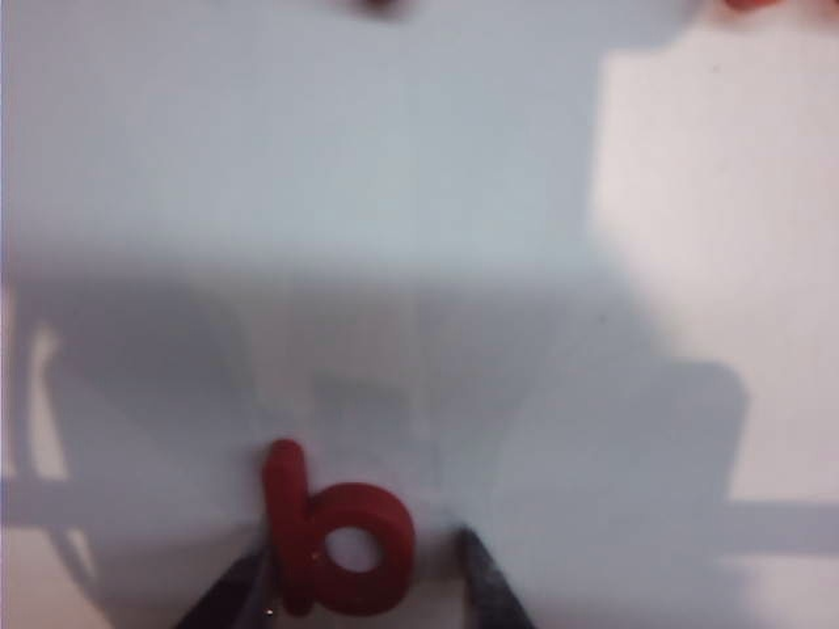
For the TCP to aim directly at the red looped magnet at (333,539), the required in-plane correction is 6 millimeters left and 2 millimeters up.
